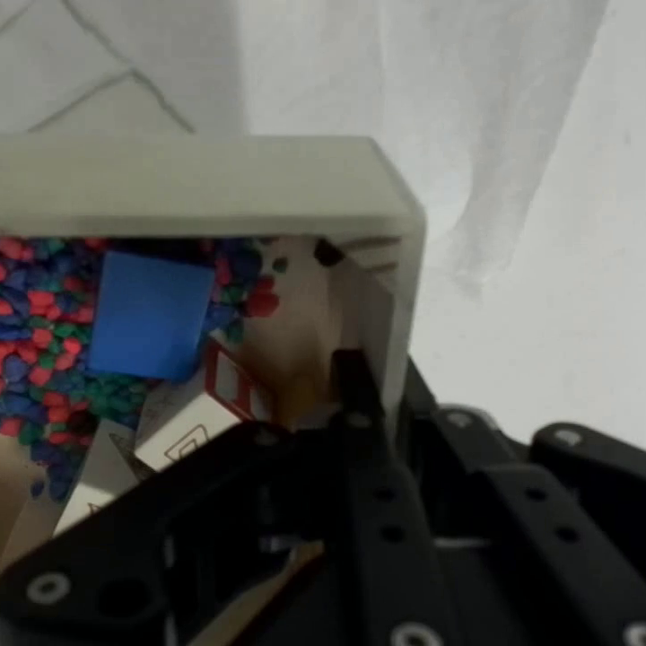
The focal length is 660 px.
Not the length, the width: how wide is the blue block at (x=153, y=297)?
3 cm
